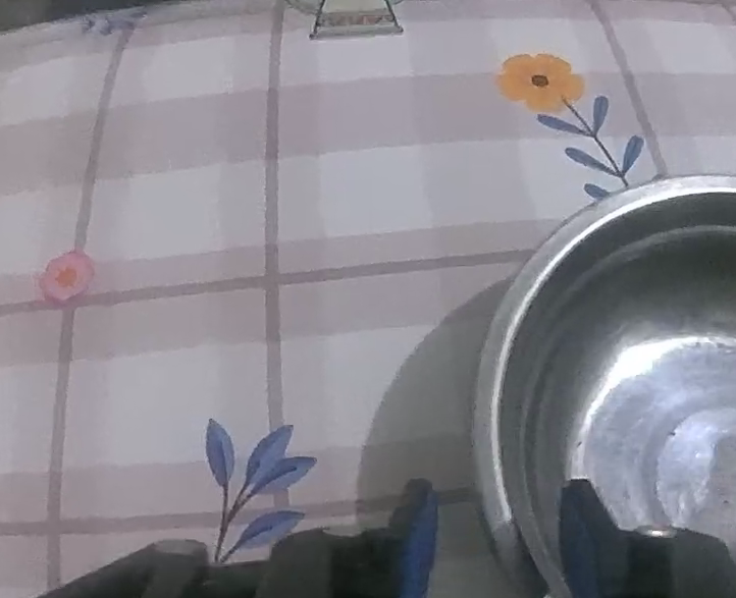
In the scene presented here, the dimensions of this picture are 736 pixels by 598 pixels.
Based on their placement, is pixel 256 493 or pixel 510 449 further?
pixel 256 493

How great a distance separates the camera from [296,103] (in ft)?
0.99

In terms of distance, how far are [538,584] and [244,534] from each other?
97 millimetres

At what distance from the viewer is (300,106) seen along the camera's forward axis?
30.0cm

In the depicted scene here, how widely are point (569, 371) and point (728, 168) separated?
0.14 meters

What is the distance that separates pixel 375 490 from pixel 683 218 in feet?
0.40

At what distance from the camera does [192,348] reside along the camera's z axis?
0.813ft

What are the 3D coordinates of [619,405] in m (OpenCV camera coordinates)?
(0.072, 0.031, 0.210)

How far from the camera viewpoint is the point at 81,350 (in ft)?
0.82

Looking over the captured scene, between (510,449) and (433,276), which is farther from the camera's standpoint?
(433,276)

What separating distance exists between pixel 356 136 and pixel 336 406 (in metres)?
0.11

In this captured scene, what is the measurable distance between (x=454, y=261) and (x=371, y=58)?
0.355 ft

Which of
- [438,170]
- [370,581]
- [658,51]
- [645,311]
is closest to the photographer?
[370,581]

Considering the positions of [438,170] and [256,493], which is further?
[438,170]

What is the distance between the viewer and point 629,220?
0.21m

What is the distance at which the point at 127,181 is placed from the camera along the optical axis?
285 millimetres

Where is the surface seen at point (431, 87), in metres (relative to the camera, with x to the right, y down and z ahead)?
(0.025, -0.087, 0.304)

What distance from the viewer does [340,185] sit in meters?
0.28

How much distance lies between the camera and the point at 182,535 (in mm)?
216

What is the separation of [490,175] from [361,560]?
0.20 m

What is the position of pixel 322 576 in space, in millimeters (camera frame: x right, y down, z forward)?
(-6, 34, 90)

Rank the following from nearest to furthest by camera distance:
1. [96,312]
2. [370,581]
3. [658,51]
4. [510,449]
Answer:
[370,581] < [510,449] < [96,312] < [658,51]

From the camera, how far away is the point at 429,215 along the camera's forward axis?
0.27 m
